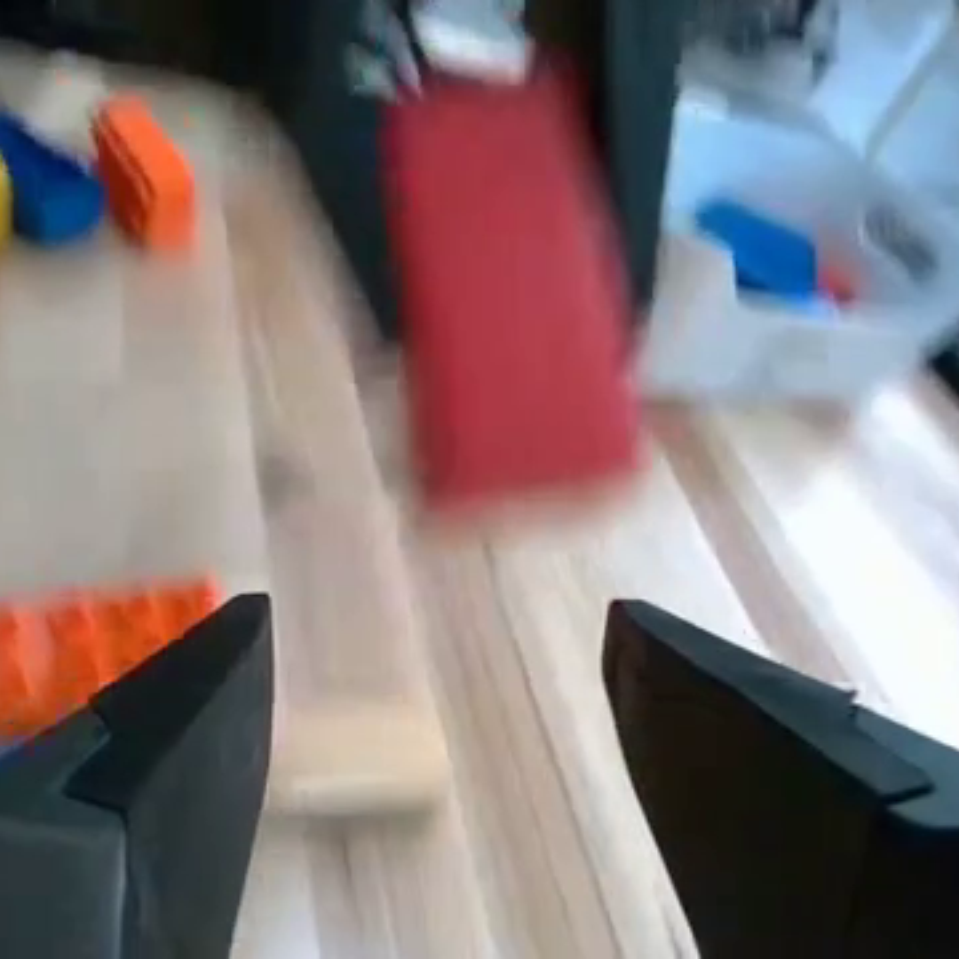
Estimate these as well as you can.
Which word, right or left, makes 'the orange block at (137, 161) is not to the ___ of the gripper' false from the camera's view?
left
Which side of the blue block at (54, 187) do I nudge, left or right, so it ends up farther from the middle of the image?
right
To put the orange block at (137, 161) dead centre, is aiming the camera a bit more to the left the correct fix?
yes
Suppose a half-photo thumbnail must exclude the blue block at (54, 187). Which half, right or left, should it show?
right
